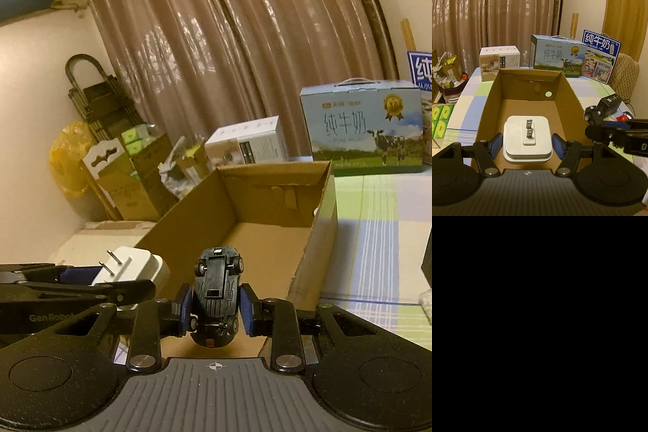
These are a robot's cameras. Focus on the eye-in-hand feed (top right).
Say the depth of point (543, 94). About 45.8 cm.
How far back from the lens is the open cardboard box at (567, 92)? About 35.6 cm.
Find how much deeper the white box at (499, 62) is than the car at (594, 114) in this image. About 32.6 cm.
Quick one: depth of the white plug adapter at (527, 138)? About 13.4 cm.
Determine the distance from the white plug adapter at (527, 138) to the car at (594, 114). About 10.2 cm.
Which is farther away in this picture, point (494, 148) or point (468, 155)? Point (494, 148).
What depth would a depth sensor at the camera report for point (541, 47)? About 50.8 cm.
